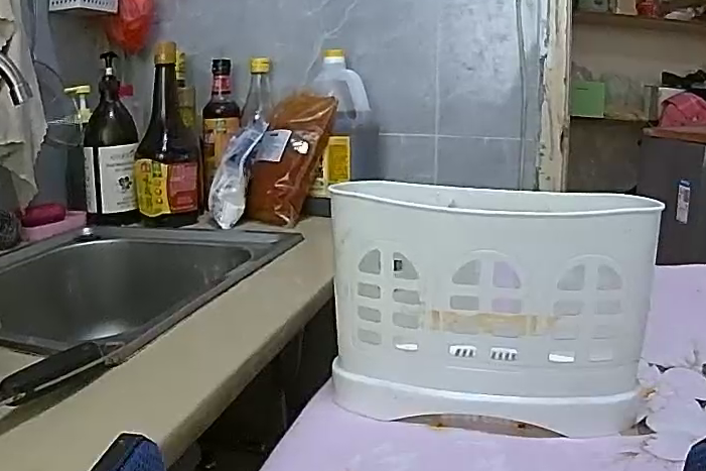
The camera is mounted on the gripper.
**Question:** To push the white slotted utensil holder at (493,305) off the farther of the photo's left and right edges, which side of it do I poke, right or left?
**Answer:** Right.

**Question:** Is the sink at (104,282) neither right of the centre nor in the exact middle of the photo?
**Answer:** Yes.

